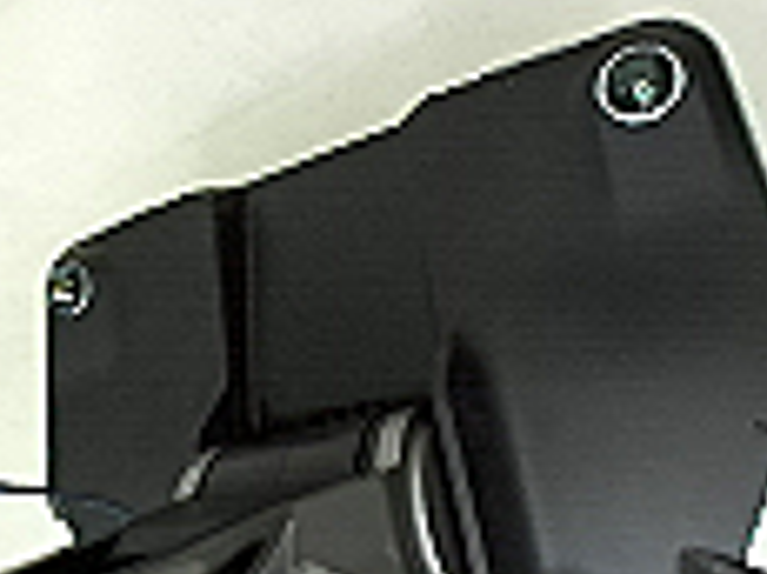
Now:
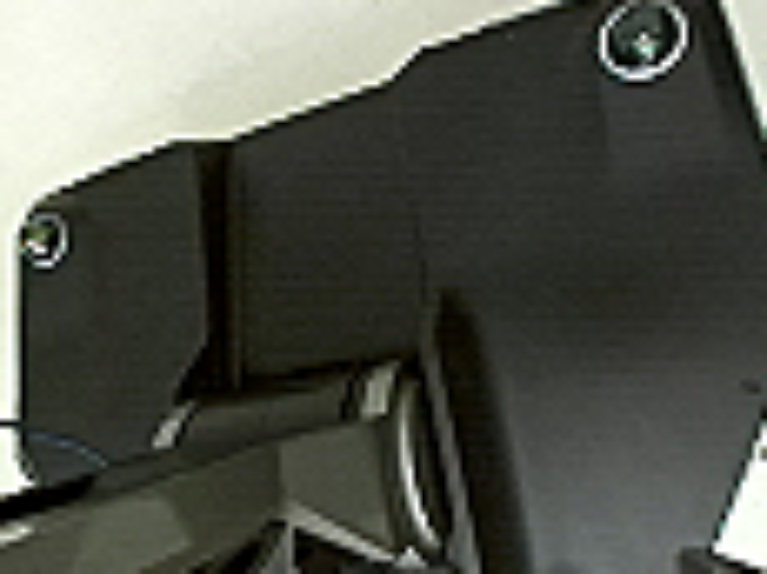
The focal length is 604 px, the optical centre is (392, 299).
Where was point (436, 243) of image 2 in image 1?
[445, 288]
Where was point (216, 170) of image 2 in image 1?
[233, 216]
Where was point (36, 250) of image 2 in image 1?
[63, 299]
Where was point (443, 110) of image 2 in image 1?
[448, 156]
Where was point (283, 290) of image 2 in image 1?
[299, 333]
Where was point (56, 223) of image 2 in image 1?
[82, 272]
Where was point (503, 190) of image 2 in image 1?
[509, 233]
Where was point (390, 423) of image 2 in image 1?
[402, 475]
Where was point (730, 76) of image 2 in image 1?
[729, 118]
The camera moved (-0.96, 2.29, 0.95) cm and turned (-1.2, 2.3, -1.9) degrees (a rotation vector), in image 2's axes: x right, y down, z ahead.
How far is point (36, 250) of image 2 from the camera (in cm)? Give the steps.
Match in image 1: (63, 299)
Lens distortion: small
With the camera's turn undone = (63, 299) rotated by (1.2, -2.3, 1.9) degrees = (31, 275)
Disparity in y = 275 - 250 = 25 px
Pixels from centre = 275 - 299 = -24 px
Depth = (focal length * move down - pixels from centre * move ahead) / disparity = (604 * 2.29 - (-24) * 0.95) / 25 = (1383.16 - (-22.8)) / 25 = 1405.96 / 25 = 56.2 cm
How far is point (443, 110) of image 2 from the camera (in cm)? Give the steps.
Match in image 1: (448, 156)
Lens distortion: small
With the camera's turn undone = (448, 156) rotated by (1.2, -2.3, 1.9) degrees = (429, 145)
Disparity in y = 145 - 110 = 35 px
Pixels from centre = 145 - 299 = -154 px
Depth = (focal length * move down - pixels from centre * move ahead) / disparity = (604 * 2.29 - (-154) * 0.95) / 35 = (1383.16 - (-146.3)) / 35 = 1529.46 / 35 = 43.7 cm
